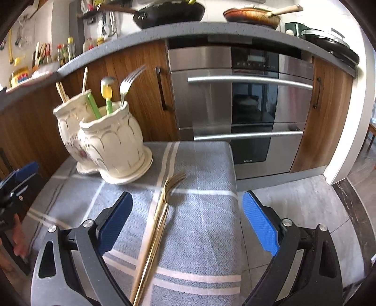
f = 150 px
From the camera, how far is the steel oven @ (246,106)? around 48 cm
From the camera, how far is the small table @ (211,165)? around 24 cm
From the camera, how far is the gold fork @ (159,221)? around 17 cm
